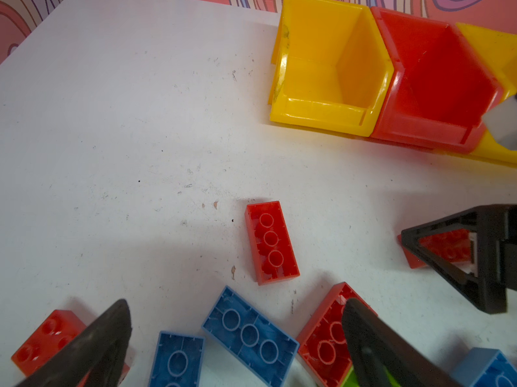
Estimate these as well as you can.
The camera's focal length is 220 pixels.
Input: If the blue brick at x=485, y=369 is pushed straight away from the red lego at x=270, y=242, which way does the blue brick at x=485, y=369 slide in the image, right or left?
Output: right
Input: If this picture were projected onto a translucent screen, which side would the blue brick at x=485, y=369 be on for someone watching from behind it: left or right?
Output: left
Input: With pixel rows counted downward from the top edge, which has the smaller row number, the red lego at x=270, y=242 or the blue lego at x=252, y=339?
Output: the red lego
